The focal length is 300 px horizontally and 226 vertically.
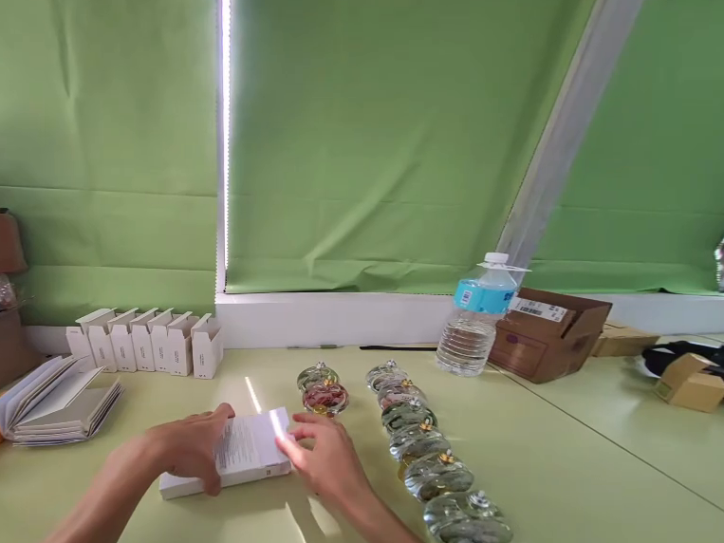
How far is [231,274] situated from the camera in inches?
25.33

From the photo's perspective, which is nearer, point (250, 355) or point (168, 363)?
point (168, 363)

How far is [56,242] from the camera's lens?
44.3cm

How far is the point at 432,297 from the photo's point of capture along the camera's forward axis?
0.778 m

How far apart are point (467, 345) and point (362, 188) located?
0.483m

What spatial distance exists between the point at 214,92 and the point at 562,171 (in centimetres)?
74.1

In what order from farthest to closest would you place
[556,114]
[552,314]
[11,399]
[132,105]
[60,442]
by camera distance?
[556,114] → [552,314] → [132,105] → [60,442] → [11,399]

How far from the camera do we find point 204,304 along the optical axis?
20.92 inches

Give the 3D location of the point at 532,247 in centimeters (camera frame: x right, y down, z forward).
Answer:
(39.6, -7.3, 87.7)

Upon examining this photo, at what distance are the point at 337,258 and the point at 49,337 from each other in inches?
26.56

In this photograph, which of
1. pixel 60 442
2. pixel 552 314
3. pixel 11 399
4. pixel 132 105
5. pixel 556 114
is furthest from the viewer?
pixel 556 114

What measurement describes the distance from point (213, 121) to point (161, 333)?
19.46 inches

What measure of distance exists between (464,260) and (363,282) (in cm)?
28.2

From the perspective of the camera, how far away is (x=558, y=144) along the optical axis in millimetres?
771

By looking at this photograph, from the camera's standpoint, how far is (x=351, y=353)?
67.6 cm

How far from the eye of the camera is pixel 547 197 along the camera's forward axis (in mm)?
814

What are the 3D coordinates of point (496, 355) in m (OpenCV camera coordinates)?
(0.269, 0.237, 0.718)

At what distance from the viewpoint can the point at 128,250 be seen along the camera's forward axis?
19.07 inches

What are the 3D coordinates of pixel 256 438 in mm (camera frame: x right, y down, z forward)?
(-126, 270, 330)

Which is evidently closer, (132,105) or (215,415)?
(215,415)

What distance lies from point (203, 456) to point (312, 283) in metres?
0.520

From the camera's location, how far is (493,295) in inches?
23.40

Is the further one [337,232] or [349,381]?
[337,232]
